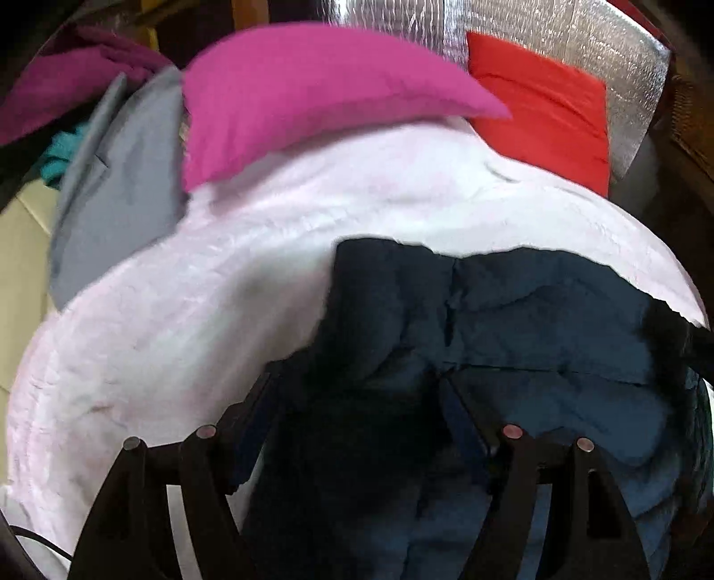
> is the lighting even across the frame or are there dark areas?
It's uneven, with a bright middle and dark areas around the edges.
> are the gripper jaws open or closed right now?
The jaws are open, with a wide gap between them.
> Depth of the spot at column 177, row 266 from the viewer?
0.247 meters.
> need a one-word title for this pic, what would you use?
Bedding
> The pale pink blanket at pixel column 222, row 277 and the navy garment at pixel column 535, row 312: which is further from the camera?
The pale pink blanket.
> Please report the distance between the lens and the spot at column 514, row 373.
0.120 meters.
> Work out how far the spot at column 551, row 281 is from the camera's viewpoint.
0.142 meters.
